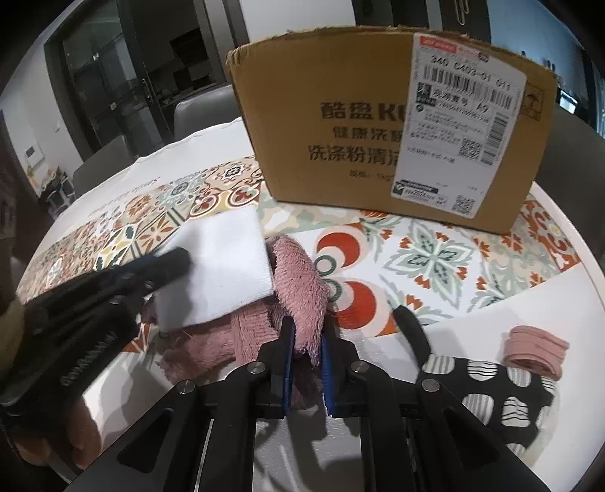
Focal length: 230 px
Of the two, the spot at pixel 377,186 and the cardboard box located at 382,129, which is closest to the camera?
cardboard box located at 382,129
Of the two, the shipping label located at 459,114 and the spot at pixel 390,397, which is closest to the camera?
spot at pixel 390,397
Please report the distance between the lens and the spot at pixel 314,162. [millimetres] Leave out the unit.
170
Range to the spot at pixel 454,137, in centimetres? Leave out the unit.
11.2
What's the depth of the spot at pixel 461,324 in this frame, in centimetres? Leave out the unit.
11.9
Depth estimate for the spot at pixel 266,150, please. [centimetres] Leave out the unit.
17.4
